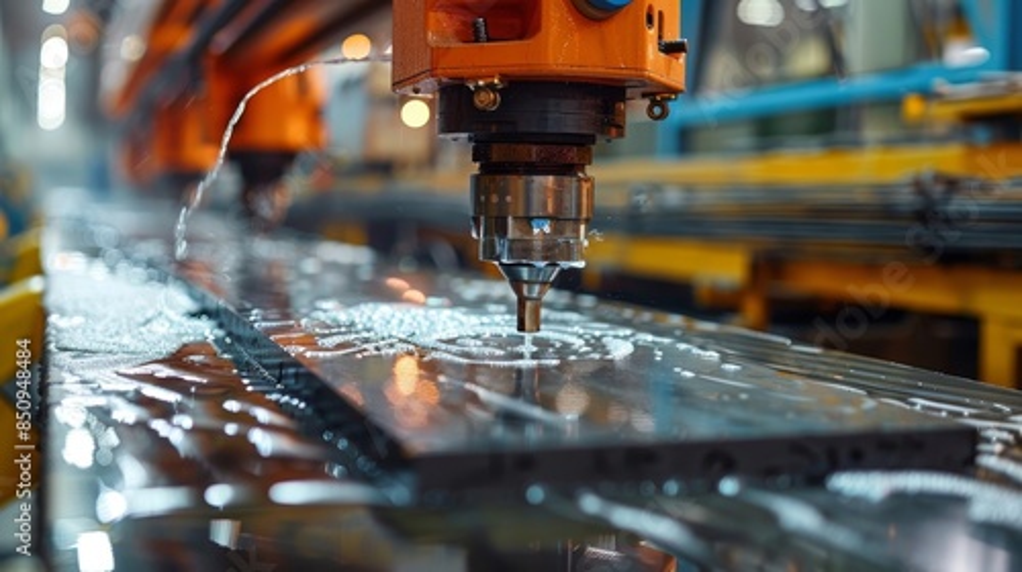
Measured along its longest side, the cutting nozzle is about 49mm.
The Euclidean distance from the cutting nozzle at pixel column 530, row 291 to the metal sheet at pixel column 554, row 387 measures 161mm.
